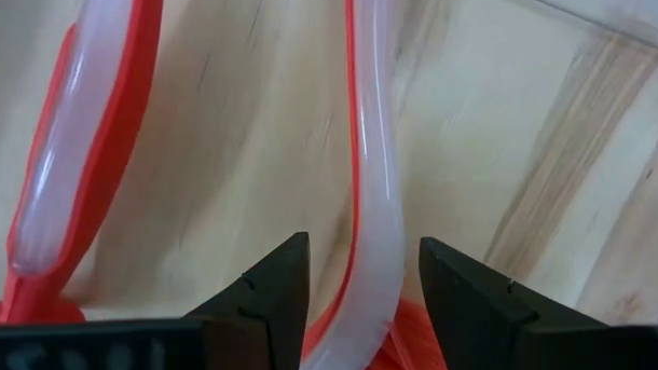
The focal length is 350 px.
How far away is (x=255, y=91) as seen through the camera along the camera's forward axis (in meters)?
0.121

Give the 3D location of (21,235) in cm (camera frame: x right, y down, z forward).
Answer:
(-8.3, 1.4, 9.5)

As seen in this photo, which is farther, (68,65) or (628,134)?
(628,134)

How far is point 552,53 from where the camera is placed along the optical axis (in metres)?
0.130

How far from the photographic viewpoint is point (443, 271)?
85mm

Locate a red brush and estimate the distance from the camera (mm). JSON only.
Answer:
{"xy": [373, 197], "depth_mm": 120}

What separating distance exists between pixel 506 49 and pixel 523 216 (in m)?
0.068

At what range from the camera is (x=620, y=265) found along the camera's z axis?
0.154 m

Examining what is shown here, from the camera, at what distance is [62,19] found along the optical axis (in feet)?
0.367

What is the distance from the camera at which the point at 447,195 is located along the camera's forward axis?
5.44 inches

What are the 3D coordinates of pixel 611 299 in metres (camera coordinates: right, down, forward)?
(0.131, 0.053, 0.156)

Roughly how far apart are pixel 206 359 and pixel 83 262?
0.115 metres

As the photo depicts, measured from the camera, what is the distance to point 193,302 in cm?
13.5

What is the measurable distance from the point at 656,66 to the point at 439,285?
13.5cm

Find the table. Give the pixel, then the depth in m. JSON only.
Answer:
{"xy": [573, 187], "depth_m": 0.144}

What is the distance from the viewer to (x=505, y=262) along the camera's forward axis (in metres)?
0.148

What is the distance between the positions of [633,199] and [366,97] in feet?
0.425

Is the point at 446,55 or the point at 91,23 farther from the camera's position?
the point at 446,55
